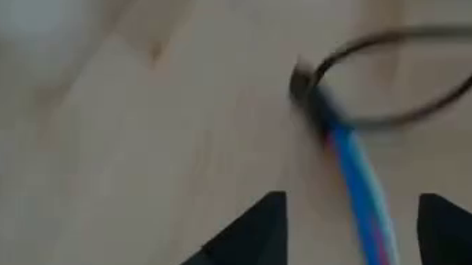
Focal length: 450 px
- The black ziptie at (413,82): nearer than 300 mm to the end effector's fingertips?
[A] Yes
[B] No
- [A]
